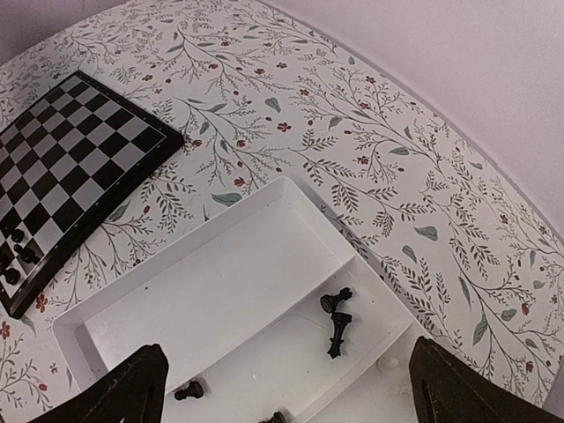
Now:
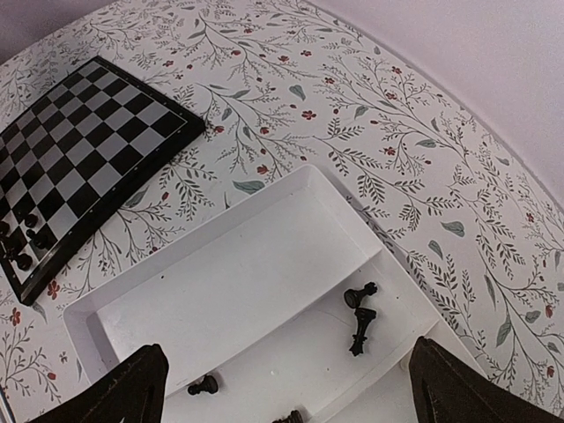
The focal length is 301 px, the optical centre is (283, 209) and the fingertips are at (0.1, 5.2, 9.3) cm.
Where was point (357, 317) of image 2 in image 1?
[333, 321]
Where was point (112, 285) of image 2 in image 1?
[98, 296]
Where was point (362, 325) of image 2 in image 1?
[339, 329]
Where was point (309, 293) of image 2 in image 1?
[287, 299]
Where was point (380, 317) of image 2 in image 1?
[356, 321]
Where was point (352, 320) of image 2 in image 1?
[329, 324]
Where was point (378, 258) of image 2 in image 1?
[352, 265]
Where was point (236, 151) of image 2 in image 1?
[214, 164]
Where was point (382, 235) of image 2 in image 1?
[356, 242]
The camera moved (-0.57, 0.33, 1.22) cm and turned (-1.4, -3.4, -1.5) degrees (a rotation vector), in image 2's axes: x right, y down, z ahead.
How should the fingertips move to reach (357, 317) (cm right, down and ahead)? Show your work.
Same point in image 1: (333, 321)
Lens distortion: small
With the camera's turn undone = (333, 321) rotated by (1.4, 3.4, 1.5) degrees = (348, 315)
Parallax in x = 348 - 357 = -9 px, too small to triangulate
Estimated depth ≈ 24.3 cm
Right of the camera ≈ 6.4 cm
Down from the camera ≈ 9.3 cm
Offset = (right, down, depth) - fingertips = (6.4, 9.3, 24.3) - (0.1, 5.2, 9.3) = (6.3, 4.1, 15.0) cm
Between the fingers? no
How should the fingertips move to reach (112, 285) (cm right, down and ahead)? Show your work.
Same point in image 1: (98, 296)
Lens distortion: too large to triangulate
Estimated depth ≈ 21.8 cm
Right of the camera ≈ -14.2 cm
Down from the camera ≈ 6.3 cm
Offset = (right, down, depth) - fingertips = (-14.2, 6.3, 21.8) - (0.1, 5.2, 9.3) = (-14.3, 1.1, 12.5) cm
Between the fingers? no
